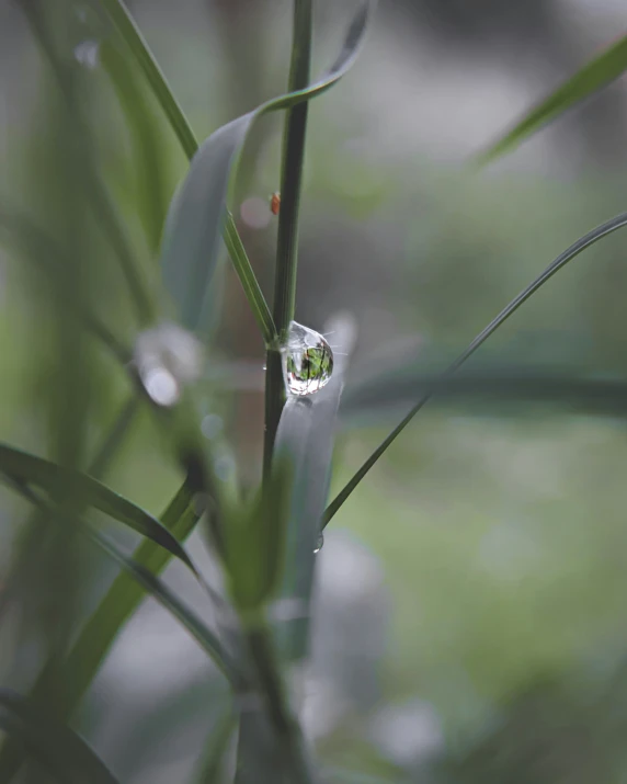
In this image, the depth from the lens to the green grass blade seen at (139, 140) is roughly 0.078 meters.
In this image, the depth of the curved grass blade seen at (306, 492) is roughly 0.061 meters.
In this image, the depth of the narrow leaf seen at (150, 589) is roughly 0.065 meters.
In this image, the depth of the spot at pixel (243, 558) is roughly 0.054 meters.
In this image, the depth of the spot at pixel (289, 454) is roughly 0.061 meters.
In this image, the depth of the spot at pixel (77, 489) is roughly 0.062 meters.
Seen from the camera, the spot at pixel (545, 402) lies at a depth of 0.068 meters.
